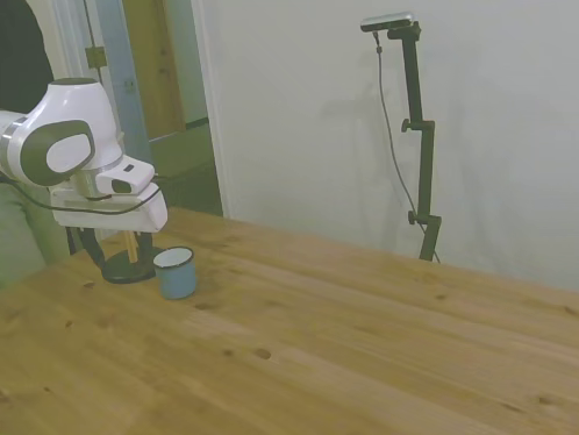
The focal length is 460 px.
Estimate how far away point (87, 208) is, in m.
0.755
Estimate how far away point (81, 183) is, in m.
0.699
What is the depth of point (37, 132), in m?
0.594
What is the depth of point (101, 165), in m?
0.692
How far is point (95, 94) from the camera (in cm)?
66.6
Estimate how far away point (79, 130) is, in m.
0.631
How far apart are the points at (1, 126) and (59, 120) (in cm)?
7.9
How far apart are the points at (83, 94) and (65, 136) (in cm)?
7.2
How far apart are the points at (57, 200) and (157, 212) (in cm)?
17.9
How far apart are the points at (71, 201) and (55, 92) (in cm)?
20.6
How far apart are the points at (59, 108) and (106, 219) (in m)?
0.211
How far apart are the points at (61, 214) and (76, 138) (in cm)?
21.0
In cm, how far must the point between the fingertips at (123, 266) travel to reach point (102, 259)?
4.1
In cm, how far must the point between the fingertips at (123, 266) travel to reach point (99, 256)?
4.7
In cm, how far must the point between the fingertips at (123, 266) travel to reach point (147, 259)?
5.5
